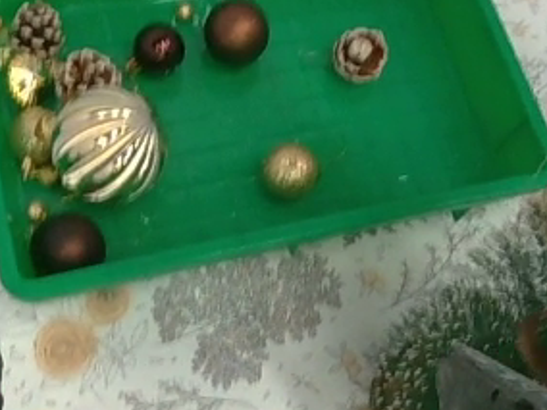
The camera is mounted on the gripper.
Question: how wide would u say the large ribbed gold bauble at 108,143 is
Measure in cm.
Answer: 6.7 centimeters

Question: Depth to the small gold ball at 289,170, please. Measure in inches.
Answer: 19.9 inches

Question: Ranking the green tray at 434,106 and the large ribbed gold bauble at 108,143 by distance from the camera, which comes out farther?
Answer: the green tray

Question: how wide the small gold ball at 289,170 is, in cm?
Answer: 3.8 centimeters

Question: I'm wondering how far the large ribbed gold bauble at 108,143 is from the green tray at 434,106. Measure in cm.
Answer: 26.1 centimeters

